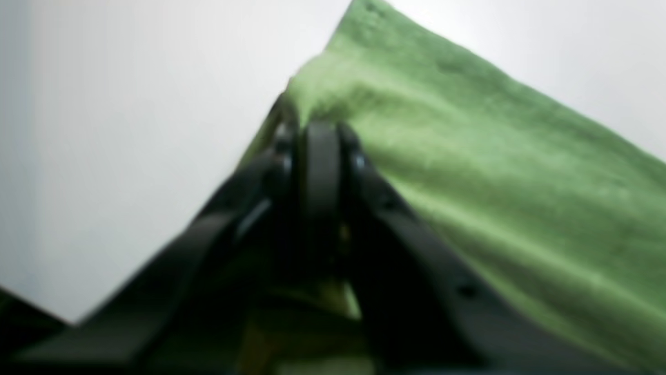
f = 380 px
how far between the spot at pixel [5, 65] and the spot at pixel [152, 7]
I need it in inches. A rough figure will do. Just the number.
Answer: 3
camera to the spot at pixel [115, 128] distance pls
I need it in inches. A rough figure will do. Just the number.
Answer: 6
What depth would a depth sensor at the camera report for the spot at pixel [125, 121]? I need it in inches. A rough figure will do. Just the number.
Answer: 6
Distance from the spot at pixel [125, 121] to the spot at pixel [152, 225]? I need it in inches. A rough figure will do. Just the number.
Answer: 2
